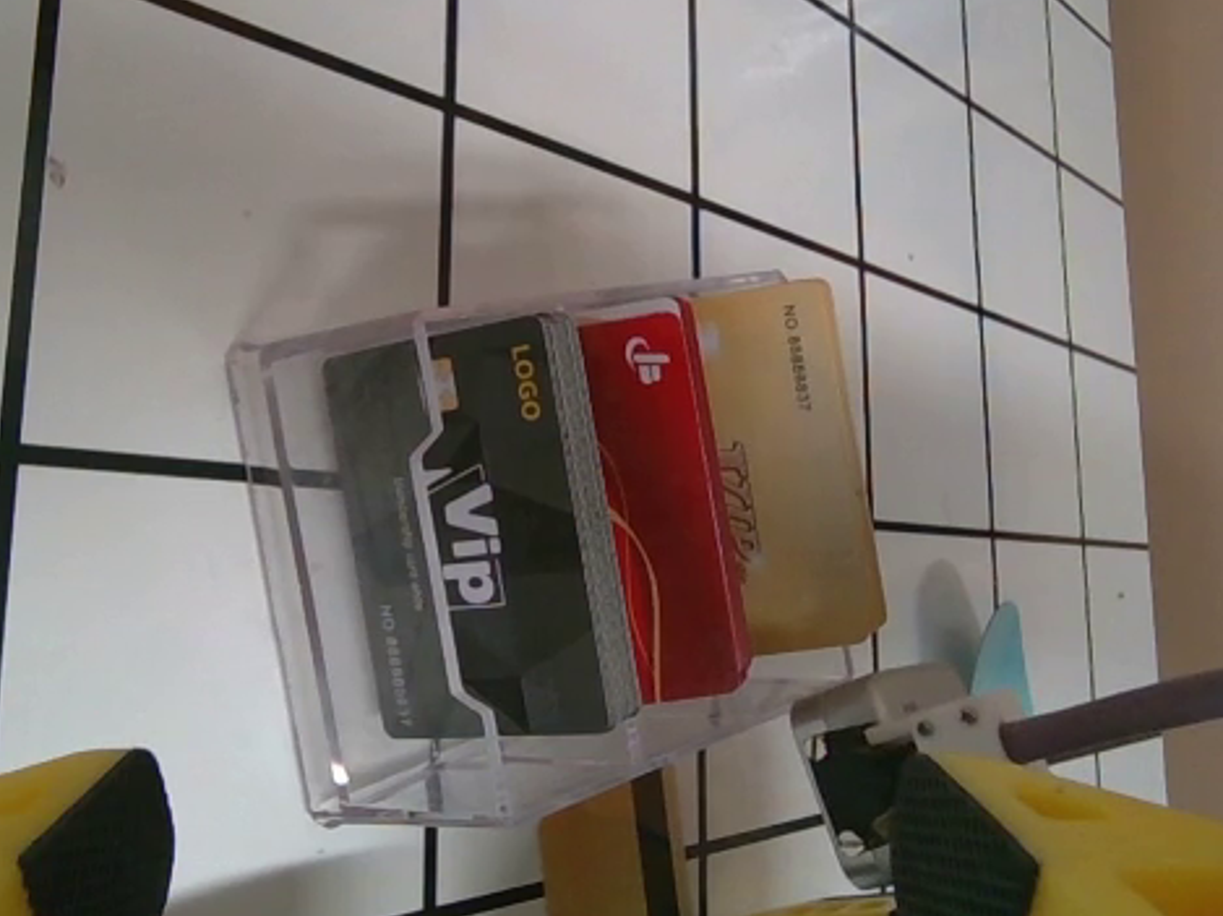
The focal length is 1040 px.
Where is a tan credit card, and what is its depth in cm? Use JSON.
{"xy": [791, 471], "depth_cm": 24.0}
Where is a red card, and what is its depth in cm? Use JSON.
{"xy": [640, 351], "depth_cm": 22.8}
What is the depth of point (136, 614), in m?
0.204
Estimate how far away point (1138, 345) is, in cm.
64.1
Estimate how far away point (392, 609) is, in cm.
22.7
